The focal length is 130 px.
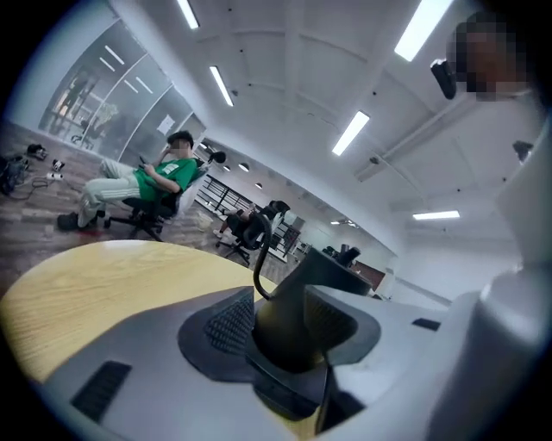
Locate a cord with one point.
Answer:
(259, 268)

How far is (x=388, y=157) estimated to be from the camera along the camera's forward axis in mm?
2458

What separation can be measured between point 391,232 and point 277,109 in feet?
18.878

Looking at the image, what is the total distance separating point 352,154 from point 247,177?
4.257m

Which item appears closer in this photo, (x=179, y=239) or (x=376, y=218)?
(x=179, y=239)

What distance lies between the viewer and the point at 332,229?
19.605 feet

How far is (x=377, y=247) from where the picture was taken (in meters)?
4.988

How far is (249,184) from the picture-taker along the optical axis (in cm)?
567.6

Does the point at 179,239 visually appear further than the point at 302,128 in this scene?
No

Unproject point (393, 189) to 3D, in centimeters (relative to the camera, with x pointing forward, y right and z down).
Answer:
(314.9, 355.6, -98.1)

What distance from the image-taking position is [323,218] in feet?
19.590

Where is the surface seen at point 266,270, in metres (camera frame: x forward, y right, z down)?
(2.606, -0.240, 1.027)

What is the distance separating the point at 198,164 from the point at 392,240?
5.887 m

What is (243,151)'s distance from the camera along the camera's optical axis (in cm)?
425.4

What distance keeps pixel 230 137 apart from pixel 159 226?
14.258ft

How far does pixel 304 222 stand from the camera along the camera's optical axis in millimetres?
6015

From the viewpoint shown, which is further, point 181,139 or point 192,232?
point 192,232

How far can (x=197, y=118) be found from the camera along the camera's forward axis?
3.585 metres
